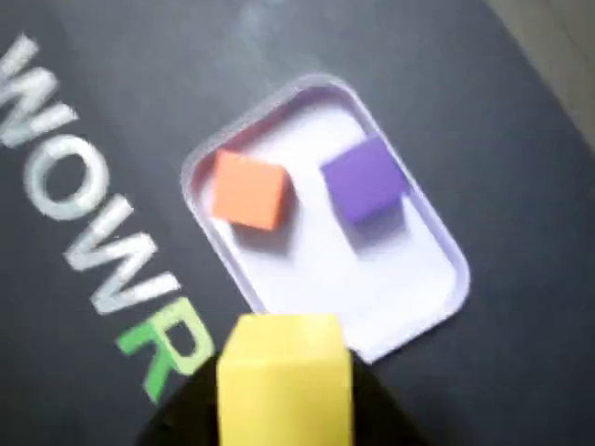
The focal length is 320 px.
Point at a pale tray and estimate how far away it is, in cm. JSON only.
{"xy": [371, 279], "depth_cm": 13.5}
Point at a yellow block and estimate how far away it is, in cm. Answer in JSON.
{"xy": [284, 367], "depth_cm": 7.6}
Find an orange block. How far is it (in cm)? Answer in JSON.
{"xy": [248, 191], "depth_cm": 11.5}
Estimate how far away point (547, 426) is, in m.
0.134
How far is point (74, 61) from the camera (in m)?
0.143
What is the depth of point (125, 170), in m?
0.143
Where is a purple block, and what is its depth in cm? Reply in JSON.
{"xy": [365, 177], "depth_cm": 10.9}
